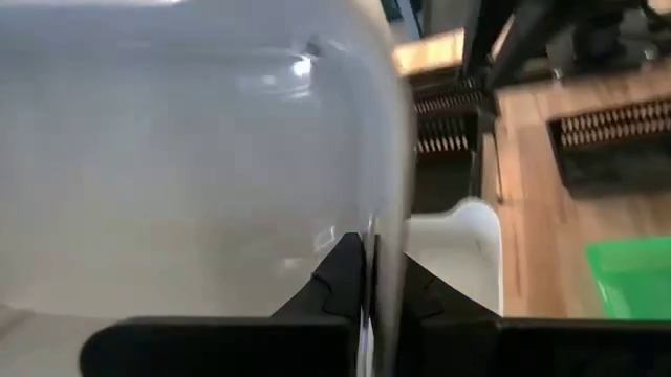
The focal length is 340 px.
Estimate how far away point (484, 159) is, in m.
0.352
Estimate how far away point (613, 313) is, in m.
0.353
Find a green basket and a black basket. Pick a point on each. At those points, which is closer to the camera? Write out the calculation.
Green basket: pixel (630, 263), depth ≈ 36.3 cm
Black basket: pixel (611, 141), depth ≈ 44.7 cm
Compare the depths: 36.3 < 44.7
Closer: green basket
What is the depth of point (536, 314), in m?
0.390
